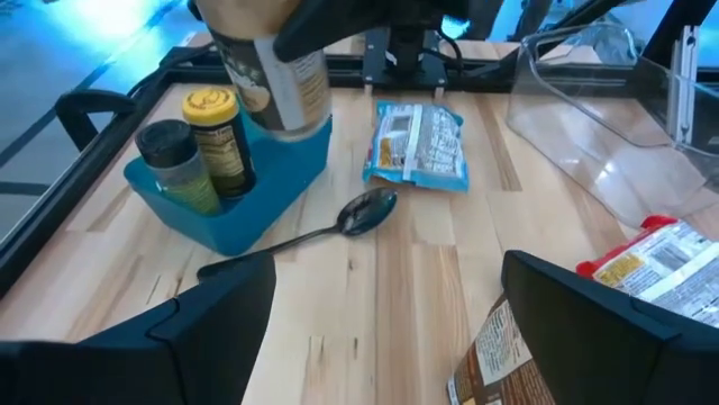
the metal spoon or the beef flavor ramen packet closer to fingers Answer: metal spoon
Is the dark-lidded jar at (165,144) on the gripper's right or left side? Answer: left
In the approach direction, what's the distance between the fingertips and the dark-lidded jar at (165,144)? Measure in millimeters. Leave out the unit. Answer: 200
